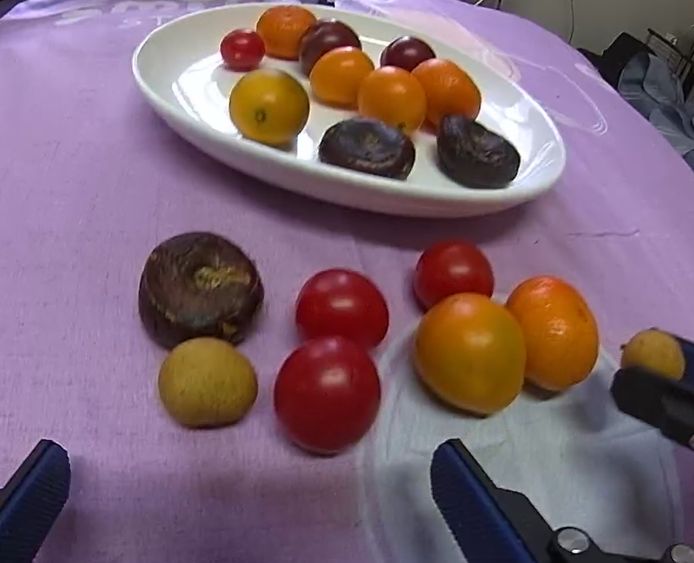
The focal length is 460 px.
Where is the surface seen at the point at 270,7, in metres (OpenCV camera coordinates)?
(-0.048, -0.216, 0.308)

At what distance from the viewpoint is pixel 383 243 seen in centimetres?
19.5

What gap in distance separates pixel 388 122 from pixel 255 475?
0.598 feet

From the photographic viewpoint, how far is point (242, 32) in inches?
10.20

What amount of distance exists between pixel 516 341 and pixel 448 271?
0.037m

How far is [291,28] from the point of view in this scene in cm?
27.7

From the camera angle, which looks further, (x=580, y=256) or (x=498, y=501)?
(x=580, y=256)

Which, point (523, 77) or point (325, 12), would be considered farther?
point (523, 77)

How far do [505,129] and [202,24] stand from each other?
0.710 ft

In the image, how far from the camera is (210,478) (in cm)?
11.5

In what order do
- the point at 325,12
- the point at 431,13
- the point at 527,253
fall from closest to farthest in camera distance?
the point at 527,253 < the point at 325,12 < the point at 431,13

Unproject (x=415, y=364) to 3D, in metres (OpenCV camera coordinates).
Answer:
(0.025, 0.029, 0.160)

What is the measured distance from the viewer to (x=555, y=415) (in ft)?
0.534

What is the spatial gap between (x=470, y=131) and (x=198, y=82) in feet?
0.517

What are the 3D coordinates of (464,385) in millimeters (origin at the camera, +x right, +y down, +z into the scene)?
(38, 31, 138)

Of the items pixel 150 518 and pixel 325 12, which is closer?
pixel 150 518

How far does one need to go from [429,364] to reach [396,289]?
0.148 feet

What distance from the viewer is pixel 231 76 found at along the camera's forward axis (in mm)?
260

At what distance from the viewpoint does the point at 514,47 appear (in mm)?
475

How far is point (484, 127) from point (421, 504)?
19.1 cm

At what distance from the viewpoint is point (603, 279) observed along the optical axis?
231 mm

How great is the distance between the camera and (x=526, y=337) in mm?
154

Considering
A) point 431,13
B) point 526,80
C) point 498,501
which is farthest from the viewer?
point 431,13
